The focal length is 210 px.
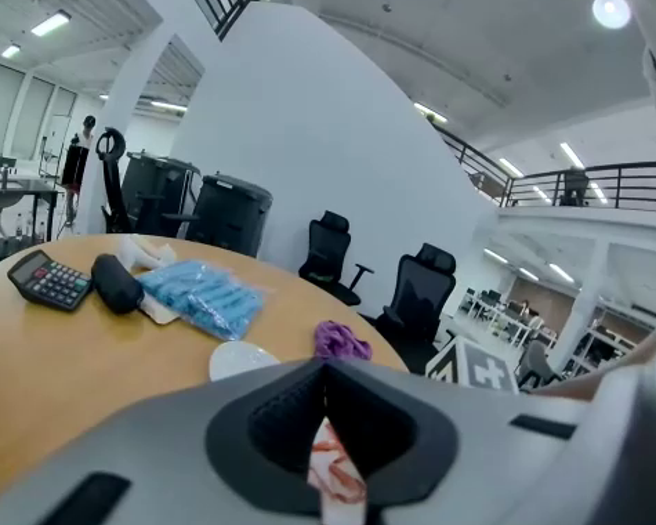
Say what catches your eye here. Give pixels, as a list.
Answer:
- shrimp plate (339,475)

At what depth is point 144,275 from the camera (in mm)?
352

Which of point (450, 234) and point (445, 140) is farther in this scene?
point (445, 140)

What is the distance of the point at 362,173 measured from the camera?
2.178 metres

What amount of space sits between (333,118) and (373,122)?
457mm

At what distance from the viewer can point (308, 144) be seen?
2.067m

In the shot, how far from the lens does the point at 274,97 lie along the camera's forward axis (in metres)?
1.917

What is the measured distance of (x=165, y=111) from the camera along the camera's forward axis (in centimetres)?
301.0

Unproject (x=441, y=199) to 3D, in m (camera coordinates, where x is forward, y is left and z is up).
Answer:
(2.308, -1.389, 0.764)

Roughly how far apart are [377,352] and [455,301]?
5.953 m

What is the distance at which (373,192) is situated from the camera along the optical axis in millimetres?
2235

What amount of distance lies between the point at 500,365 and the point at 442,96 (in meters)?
5.957

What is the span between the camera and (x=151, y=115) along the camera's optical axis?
3003mm

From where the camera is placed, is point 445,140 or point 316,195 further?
point 445,140

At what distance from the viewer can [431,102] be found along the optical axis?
3.893m

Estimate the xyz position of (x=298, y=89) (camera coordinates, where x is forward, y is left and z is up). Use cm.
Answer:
(191.3, 32.4, 195.0)

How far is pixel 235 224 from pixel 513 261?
7.216 metres
